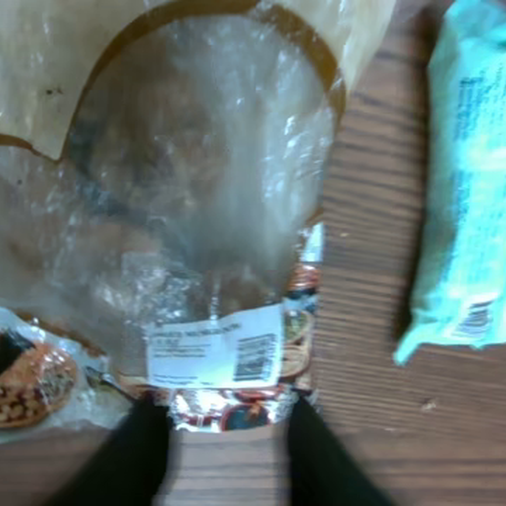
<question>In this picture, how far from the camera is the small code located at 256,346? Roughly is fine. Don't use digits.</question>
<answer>Seven inches</answer>
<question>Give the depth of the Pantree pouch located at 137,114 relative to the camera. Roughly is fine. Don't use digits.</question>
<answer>Five inches</answer>
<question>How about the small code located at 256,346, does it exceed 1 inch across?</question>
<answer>No</answer>
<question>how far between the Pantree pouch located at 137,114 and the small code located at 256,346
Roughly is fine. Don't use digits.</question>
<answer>Four inches</answer>
